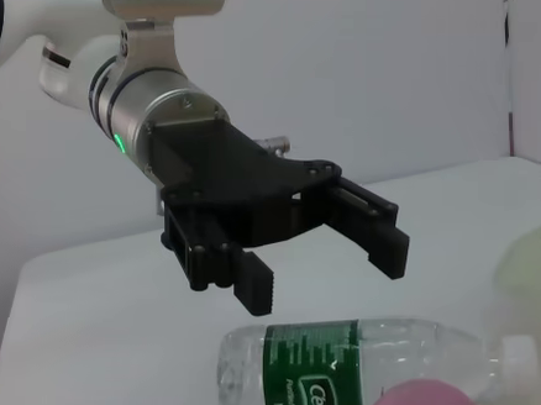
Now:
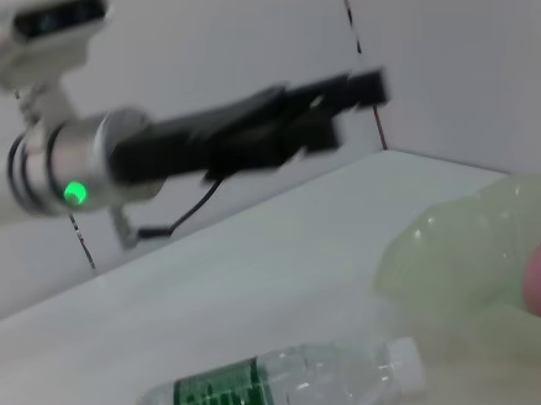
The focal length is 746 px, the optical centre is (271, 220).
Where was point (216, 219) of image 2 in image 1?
hidden
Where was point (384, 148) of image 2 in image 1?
[511, 154]
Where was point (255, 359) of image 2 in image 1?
[356, 322]
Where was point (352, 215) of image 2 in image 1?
[468, 212]
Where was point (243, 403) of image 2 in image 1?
[336, 362]
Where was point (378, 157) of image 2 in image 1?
[504, 161]
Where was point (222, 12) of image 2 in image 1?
out of view
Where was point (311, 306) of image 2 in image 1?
[413, 291]
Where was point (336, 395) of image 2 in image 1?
[436, 378]
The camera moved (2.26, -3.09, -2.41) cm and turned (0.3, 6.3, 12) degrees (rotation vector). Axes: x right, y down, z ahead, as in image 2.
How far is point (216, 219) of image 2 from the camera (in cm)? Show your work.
In image 1: hidden, so can't triangulate
Depth ≈ 92.7 cm
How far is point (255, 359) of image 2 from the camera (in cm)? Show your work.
In image 1: (356, 322)
Lens distortion: small
Without the rotation = (356, 322) rotated by (-0.3, -6.3, -12) degrees = (294, 314)
Disparity in y = 314 − 359 = -45 px
Pixels from centre = 314 − 220 = 94 px
Depth = (focal length × move down − pixels from centre × move ahead) / disparity = (746 × (-3.09) − 94 × (-2.41)) / (-45) = (-2305.14 − (-226.54)) / (-45) = -2078.6 / (-45) = 46.2 cm
